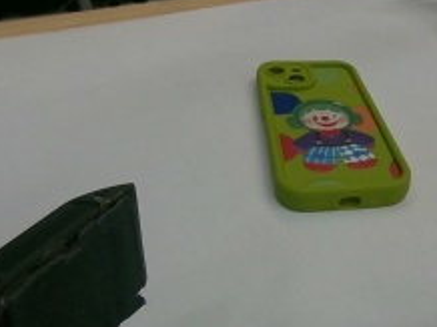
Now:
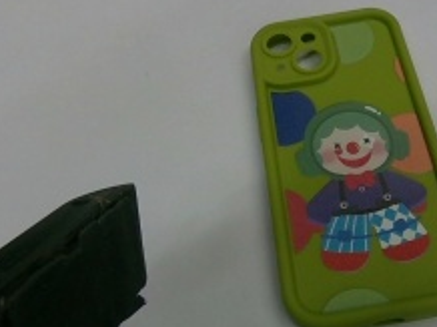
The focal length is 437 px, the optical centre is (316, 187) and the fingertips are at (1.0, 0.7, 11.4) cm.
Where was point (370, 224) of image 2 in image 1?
[337, 151]
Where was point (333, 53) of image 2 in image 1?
[313, 77]
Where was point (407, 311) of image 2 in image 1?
[363, 191]
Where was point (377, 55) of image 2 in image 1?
[341, 82]
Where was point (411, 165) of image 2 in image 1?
[364, 127]
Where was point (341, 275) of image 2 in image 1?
[317, 173]
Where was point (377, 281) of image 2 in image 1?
[343, 178]
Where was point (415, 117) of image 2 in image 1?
[366, 108]
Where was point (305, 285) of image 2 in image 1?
[292, 176]
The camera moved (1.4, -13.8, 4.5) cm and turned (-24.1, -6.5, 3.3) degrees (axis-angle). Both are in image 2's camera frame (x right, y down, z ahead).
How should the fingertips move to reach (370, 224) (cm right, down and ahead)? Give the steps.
Match in image 1: (337, 151)
Lens distortion: small
Corrected for the turn = (337, 151) rotated by (24.1, 6.5, -3.3) degrees = (386, -58)
Parallax in y = -58 - 224 = -282 px
Pixels from centre = -58 - 187 = -245 px
Depth = (focal length * move down - pixels from centre * move ahead) / parallax = (437 * (-13.8) - (-245) * 4.5) / (-282) = (-6030.6 - (-1102.5)) / (-282) = -4928.1 / (-282) = 17.5 cm
Right of the camera = (x - centre x) * depth / focal length = (370 - 316) * 17.5 / 437 = 2.2 cm
Down from the camera = (y - centre y) * depth / focal length = (224 - 187) * 17.5 / 437 = 1.5 cm
Offset = (right, down, depth) - fingertips = (2.2, 1.5, 17.5) - (1.0, 0.7, 11.4) = (1.2, 0.8, 6.1) cm
Between the fingers? no
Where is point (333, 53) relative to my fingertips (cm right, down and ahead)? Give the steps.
Match in image 1: (313, 77)
Lens distortion: small
Corrected for the turn = (313, 77) rotated by (24.1, 6.5, -3.3) degrees = (355, -160)
Parallax in y = -160 - 53 = -213 px
Pixels from centre = -160 - 187 = -347 px
Depth = (focal length * move down - pixels from centre * move ahead) / parallax = (437 * (-13.8) - (-347) * 4.5) / (-213) = (-6030.6 - (-1561.5)) / (-213) = -4469.1 / (-213) = 21.0 cm
Right of the camera = (x - centre x) * depth / focal length = (333 - 316) * 21.0 / 437 = 0.8 cm
Down from the camera = (y - centre y) * depth / focal length = (53 - 187) * 21.0 / 437 = -6.4 cm
Offset = (right, down, depth) - fingertips = (0.8, -6.4, 21.0) - (1.0, 0.7, 11.4) = (-0.2, -7.1, 9.6) cm
Between the fingers? no
